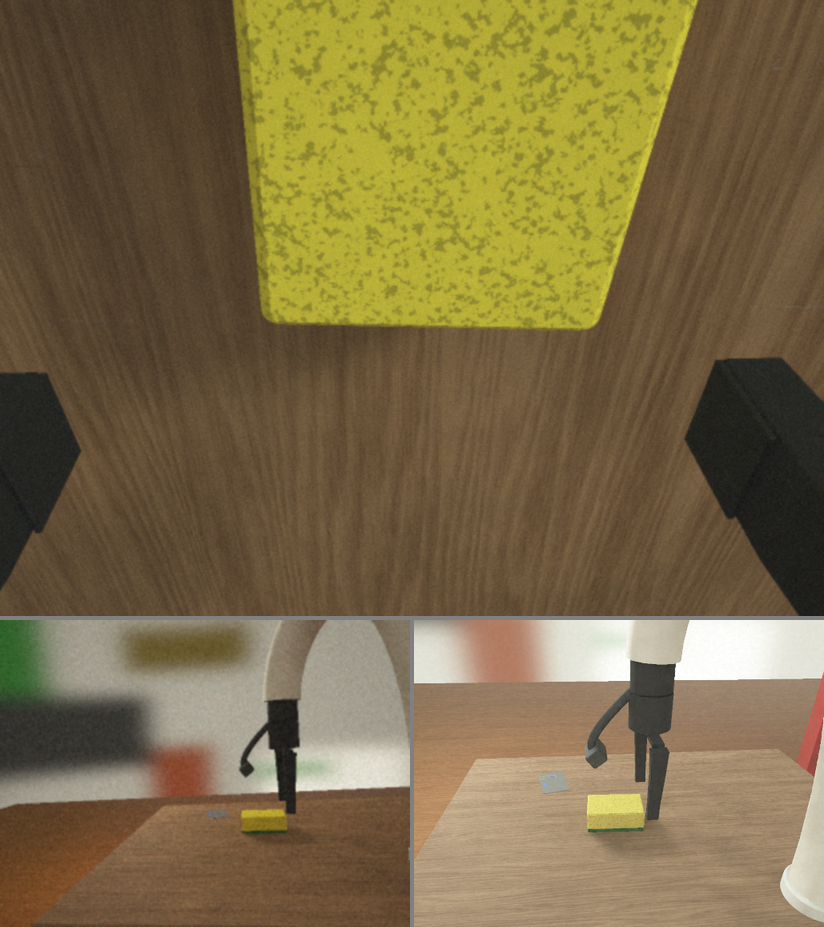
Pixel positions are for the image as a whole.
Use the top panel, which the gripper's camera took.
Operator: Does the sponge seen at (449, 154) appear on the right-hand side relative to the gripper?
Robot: yes
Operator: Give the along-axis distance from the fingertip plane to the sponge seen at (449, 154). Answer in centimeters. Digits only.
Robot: 1.7
